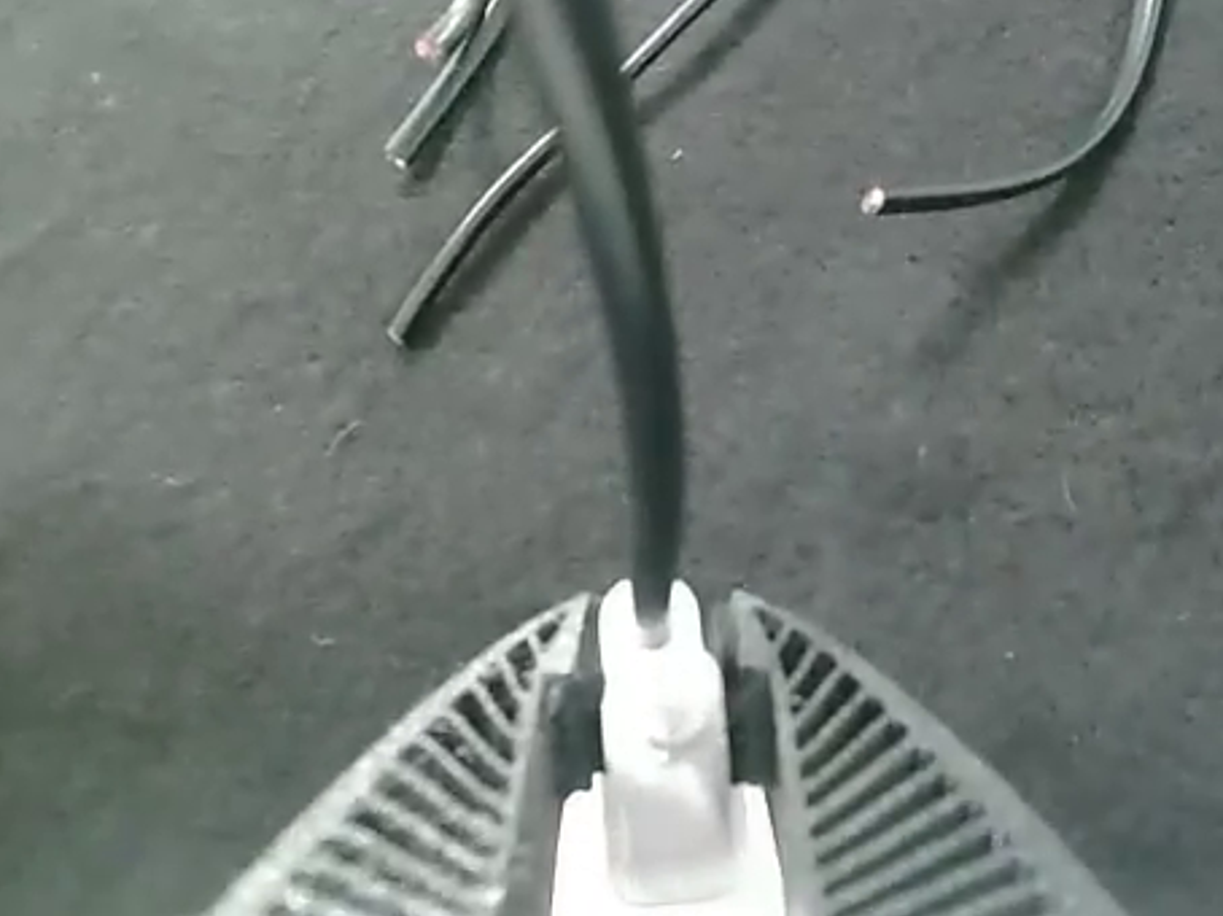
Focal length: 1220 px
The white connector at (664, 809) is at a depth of 0.122 m.
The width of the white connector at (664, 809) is 0.012 m.
